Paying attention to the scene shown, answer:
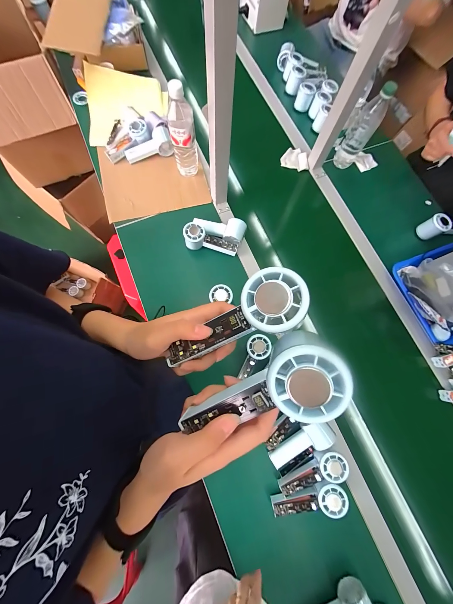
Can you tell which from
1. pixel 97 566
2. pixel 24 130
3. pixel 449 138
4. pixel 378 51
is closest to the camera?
pixel 378 51

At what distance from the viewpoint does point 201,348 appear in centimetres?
21.4

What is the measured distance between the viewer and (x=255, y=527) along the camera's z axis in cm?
55.3

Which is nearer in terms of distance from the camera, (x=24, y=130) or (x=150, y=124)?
(x=150, y=124)

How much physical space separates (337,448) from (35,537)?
501 mm

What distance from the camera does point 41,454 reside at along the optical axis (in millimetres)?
171

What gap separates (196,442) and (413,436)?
0.772 meters

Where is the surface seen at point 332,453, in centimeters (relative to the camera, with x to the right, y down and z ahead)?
(21.9, 31.4, 45.7)

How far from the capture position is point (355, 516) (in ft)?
1.623

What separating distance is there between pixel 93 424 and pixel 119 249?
27.75 inches

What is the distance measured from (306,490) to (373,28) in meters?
0.924

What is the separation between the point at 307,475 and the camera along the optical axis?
0.458m

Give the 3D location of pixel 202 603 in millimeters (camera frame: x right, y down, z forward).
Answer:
(-45, 565, 413)

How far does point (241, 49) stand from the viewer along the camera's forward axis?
758 millimetres

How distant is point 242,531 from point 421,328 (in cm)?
69.7

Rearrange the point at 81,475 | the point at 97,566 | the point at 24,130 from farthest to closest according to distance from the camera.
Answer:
the point at 97,566 > the point at 24,130 > the point at 81,475

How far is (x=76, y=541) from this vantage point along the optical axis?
0.170 metres

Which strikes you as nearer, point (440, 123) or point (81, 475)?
point (81, 475)

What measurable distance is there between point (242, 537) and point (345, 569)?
0.229m

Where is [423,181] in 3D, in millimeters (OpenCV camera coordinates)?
(635, -390, 712)

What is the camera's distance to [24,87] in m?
0.678

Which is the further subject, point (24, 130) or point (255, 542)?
point (24, 130)

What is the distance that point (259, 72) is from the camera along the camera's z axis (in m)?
0.787
